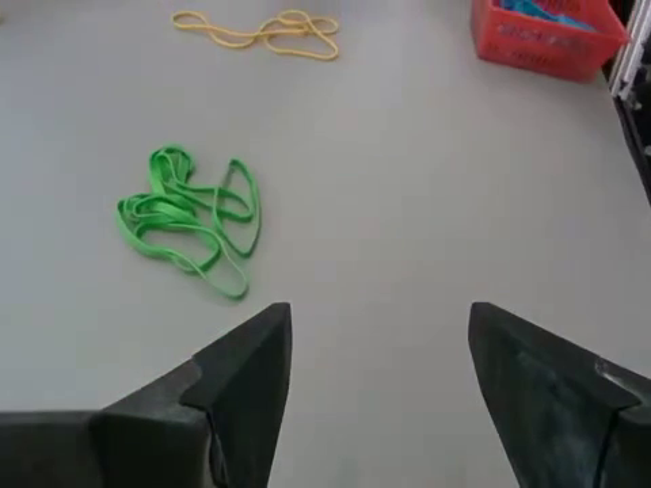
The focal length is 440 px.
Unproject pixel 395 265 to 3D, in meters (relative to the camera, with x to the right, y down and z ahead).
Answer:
(0.045, 0.014, 0.284)

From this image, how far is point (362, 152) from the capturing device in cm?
34.3

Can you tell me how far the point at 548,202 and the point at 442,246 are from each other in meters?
0.114

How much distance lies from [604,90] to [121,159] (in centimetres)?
49.2

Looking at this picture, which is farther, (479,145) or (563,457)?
(479,145)

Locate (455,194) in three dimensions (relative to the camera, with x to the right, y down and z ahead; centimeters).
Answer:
(9.9, -3.8, 33.3)

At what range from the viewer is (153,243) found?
0.264m

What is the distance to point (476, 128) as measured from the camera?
1.273 feet

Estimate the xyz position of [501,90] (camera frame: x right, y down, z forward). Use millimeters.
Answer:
(176, -155, 435)

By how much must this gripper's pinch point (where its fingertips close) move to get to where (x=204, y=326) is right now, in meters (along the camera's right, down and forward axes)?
(-0.079, 0.024, 0.130)

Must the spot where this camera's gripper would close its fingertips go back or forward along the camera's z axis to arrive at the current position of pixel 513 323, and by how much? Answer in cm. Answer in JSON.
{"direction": "back", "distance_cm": 1.9}

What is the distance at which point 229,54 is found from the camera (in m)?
0.389

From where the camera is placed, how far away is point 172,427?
1.94 inches

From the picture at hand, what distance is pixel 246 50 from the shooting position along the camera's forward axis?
1.305ft

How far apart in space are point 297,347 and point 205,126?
185 millimetres

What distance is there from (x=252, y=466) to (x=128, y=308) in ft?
0.611

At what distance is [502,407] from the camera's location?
87 mm

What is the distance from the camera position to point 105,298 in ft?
0.784

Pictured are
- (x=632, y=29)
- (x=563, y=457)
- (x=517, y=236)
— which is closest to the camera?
(x=563, y=457)

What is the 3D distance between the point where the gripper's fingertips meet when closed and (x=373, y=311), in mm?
155

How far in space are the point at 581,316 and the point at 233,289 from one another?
0.740ft

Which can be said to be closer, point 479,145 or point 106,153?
point 106,153

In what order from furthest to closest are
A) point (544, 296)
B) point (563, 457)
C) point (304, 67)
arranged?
point (304, 67) → point (544, 296) → point (563, 457)

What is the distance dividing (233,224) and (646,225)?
0.329 meters

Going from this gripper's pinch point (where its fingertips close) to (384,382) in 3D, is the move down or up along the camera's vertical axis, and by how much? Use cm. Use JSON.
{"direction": "down", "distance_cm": 5.5}

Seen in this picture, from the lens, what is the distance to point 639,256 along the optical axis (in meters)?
0.327

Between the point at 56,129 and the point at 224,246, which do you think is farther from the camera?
the point at 56,129
